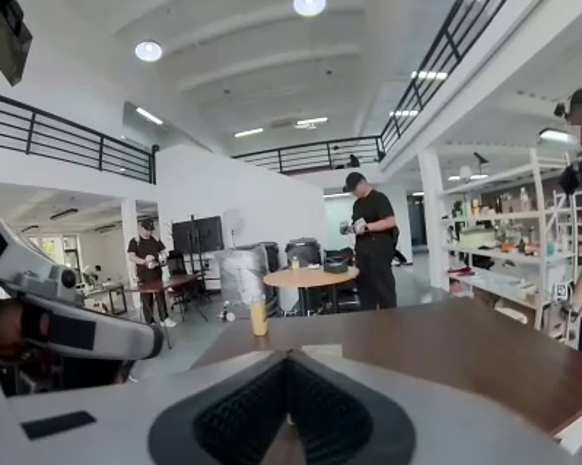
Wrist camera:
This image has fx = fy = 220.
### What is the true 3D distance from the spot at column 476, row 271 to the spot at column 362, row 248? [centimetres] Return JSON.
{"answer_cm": 205.2}

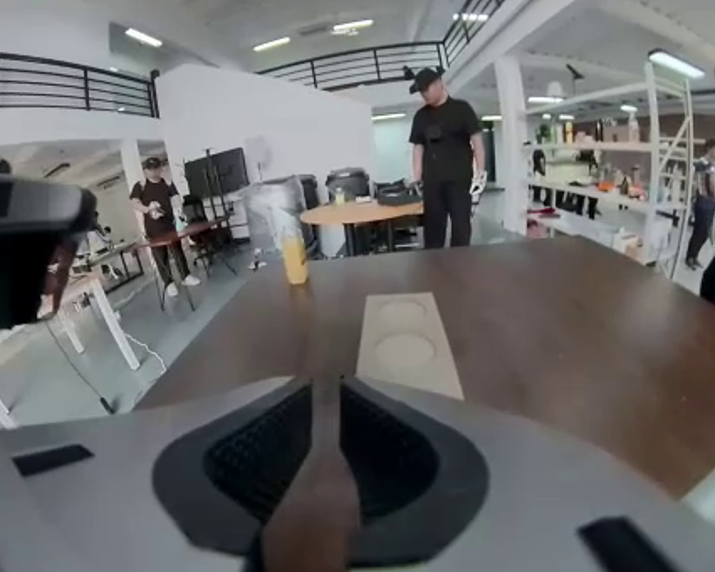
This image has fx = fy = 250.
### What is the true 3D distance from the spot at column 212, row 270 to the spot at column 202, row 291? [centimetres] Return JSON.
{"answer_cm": 68.1}

